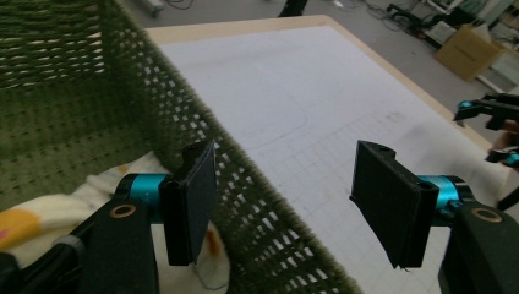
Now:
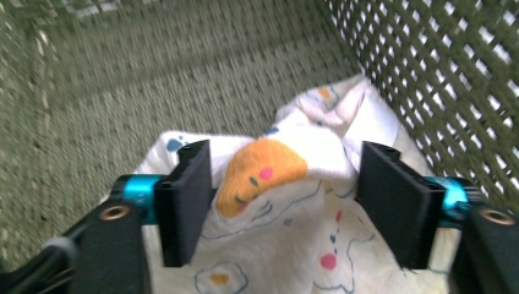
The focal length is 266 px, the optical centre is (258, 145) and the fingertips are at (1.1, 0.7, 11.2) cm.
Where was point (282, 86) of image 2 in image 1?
[86, 168]
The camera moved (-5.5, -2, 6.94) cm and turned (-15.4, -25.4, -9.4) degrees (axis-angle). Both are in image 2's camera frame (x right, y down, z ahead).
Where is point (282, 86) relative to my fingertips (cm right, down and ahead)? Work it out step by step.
Same point in image 1: (86, 168)
Lens distortion: small
With the camera's turn undone = (86, 168) rotated by (15.4, 25.4, 9.4) degrees = (225, 81)
Shift in x = 225 - 282 = -57 px
Pixels from centre = 225 - 258 = -33 px
Depth = (focal length * move right - pixels from centre * move ahead) / shift = (266 * (-5.5) - (-33) * 6.94) / (-57) = (-1463 - (-229.02)) / (-57) = -1233.98 / (-57) = 21.6 cm
Right of the camera = (x - centre x) * depth / focal length = (282 - 258) * 21.6 / 266 = 1.9 cm
Down from the camera = (y - centre y) * depth / focal length = (86 - 145) * 21.6 / 266 = -4.8 cm
Offset = (right, down, depth) - fingertips = (1.9, -4.8, 21.6) - (1.1, 0.7, 11.2) = (0.8, -5.5, 10.4) cm
Between the fingers? no
